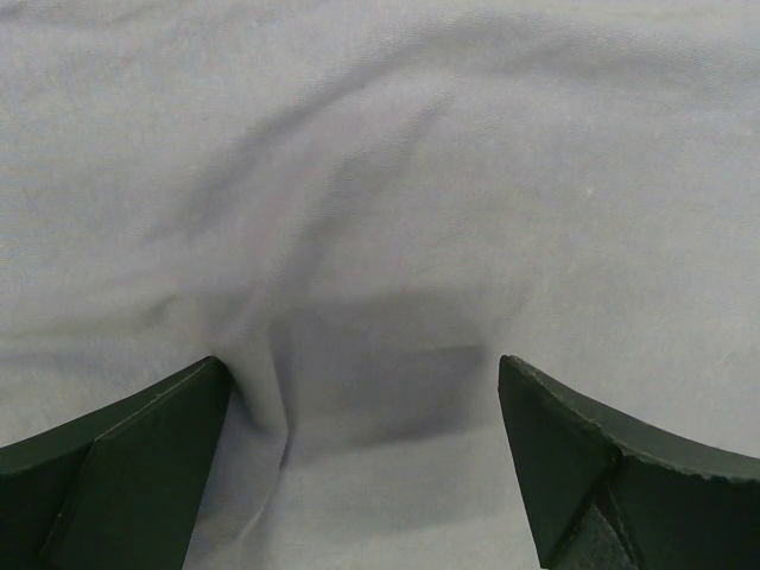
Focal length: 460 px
<question>What's the along-axis gap between the gripper tips and the cloth at column 380, row 214?</question>
<answer>38 millimeters</answer>
<question>Gripper aimed at the cloth at column 380, row 214, within 20 millimeters?</question>
<answer>no</answer>
